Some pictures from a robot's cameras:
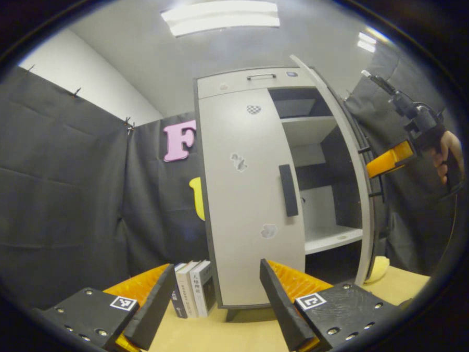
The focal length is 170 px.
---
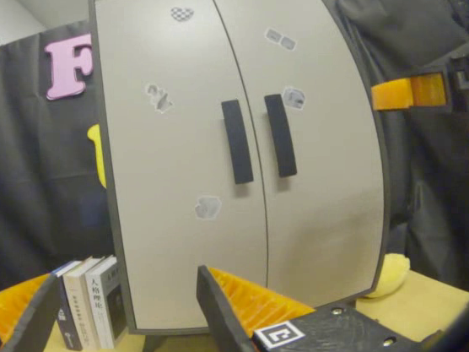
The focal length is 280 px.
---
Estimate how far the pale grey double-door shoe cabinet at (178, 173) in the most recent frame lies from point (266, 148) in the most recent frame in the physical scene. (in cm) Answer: approx. 15.6 centimetres
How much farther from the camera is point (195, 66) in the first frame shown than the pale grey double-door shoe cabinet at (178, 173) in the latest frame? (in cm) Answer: 112.8 centimetres
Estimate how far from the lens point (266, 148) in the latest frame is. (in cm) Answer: approx. 45.3 centimetres
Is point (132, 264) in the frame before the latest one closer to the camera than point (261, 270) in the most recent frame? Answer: no
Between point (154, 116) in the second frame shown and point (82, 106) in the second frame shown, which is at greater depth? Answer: point (82, 106) in the second frame shown
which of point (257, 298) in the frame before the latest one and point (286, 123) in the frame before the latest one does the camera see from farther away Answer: point (286, 123) in the frame before the latest one
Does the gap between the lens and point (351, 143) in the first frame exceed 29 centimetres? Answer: yes
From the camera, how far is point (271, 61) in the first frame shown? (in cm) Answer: approx. 157.1 centimetres
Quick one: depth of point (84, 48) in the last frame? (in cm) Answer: approx. 88.3 centimetres
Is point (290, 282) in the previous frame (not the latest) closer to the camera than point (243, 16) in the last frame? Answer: yes
